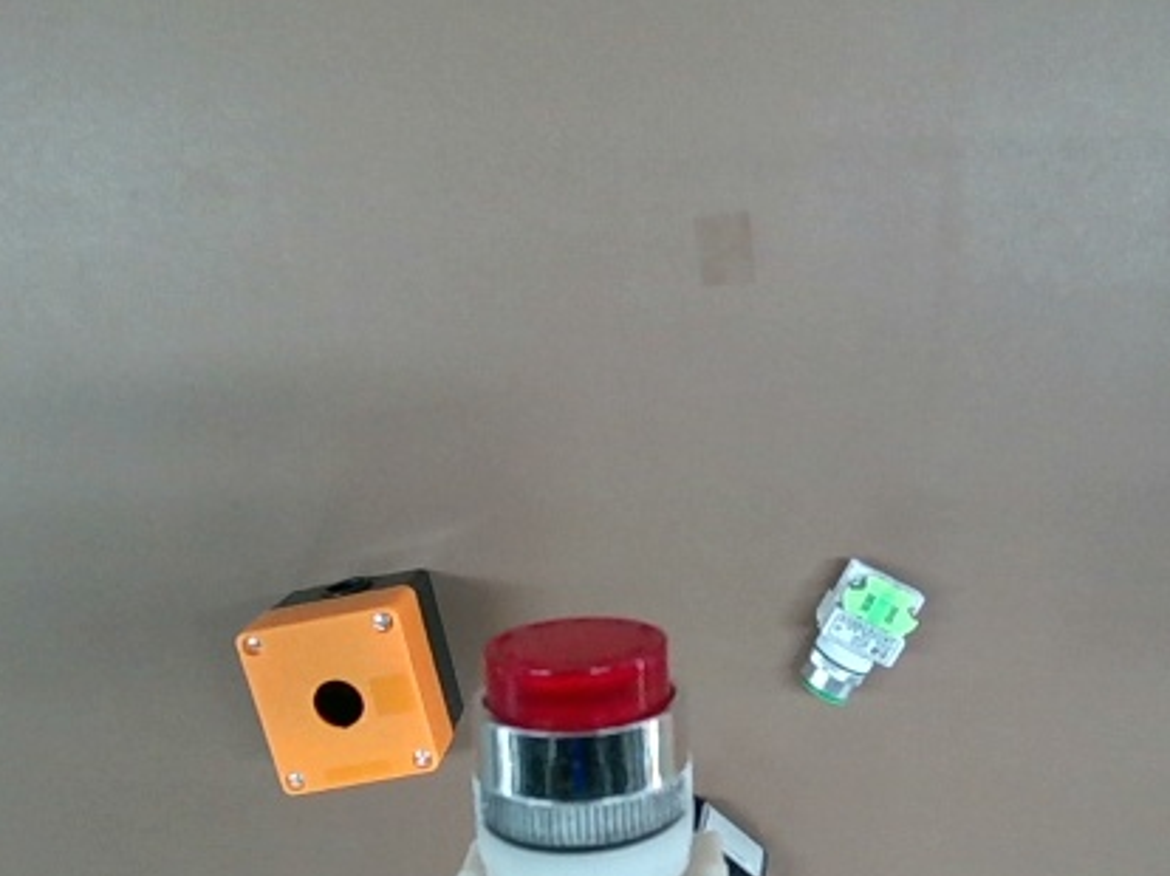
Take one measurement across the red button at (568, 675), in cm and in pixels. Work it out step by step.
True span ≈ 2.2 cm
Edge pixels: (488, 681), (669, 668)
Span in the image = sqrt((669 - 488)^2 + (681 - 668)^2) = 181 px
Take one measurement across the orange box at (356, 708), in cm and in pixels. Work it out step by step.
True span ≈ 8.7 cm
Edge pixels: (328, 587), (373, 780)
Span in the image = sqrt((373 - 328)^2 + (780 - 587)^2) = 198 px
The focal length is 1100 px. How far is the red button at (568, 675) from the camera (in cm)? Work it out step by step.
Distance = focal length * true span / span in the image = 1100 * 2.2 / 181 = 13.4 cm
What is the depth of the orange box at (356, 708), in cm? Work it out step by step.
Distance = focal length * true span / span in the image = 1100 * 8.7 / 198 = 48.3 cm
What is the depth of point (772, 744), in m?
0.54
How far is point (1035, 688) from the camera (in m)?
0.53
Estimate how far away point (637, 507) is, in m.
0.51
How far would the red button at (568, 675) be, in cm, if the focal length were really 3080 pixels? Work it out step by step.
Distance = focal length * true span / span in the image = 3080 * 2.2 / 181 = 37.4 cm
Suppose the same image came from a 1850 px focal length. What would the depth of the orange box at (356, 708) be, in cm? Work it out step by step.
Distance = focal length * true span / span in the image = 1850 * 8.7 / 198 = 81.3 cm
